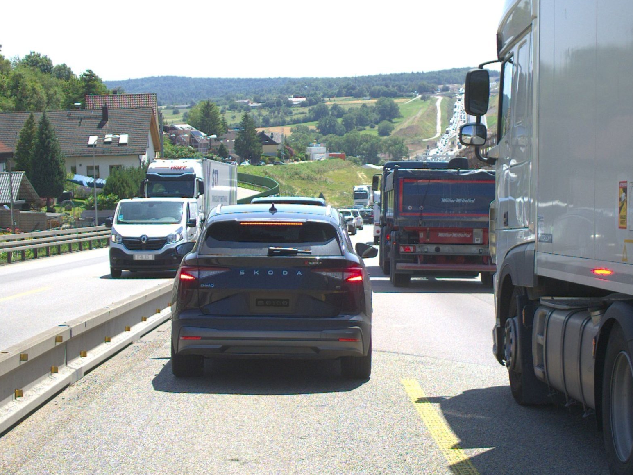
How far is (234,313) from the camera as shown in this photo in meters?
11.8

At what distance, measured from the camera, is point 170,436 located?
9.60 meters

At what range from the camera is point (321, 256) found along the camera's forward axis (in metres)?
11.8

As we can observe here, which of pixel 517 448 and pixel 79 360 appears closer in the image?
pixel 517 448

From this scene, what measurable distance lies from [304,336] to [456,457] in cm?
298

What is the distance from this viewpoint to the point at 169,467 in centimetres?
836

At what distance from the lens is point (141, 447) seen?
9.09 metres

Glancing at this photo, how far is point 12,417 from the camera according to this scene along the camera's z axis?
31.4 ft

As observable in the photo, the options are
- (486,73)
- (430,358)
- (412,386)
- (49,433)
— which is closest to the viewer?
(49,433)

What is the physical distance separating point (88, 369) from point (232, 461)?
14.1ft

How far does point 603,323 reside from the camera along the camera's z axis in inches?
348

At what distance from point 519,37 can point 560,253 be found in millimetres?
3234

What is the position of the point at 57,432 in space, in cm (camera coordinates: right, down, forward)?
(-182, 136, 982)

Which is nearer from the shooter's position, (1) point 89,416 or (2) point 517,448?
(2) point 517,448

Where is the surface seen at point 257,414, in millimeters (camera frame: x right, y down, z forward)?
(-452, 1342, 10670)

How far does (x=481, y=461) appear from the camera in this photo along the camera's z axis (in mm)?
8773

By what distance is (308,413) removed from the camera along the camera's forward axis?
1071 centimetres

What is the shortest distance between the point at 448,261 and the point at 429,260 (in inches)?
16.5

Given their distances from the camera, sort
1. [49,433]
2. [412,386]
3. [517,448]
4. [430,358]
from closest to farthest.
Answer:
1. [517,448]
2. [49,433]
3. [412,386]
4. [430,358]

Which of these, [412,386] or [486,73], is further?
[412,386]

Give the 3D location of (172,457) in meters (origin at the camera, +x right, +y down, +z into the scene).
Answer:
(-0.90, 1.36, 8.74)

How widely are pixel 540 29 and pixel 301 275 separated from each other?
2.86 meters

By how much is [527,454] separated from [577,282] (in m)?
1.20
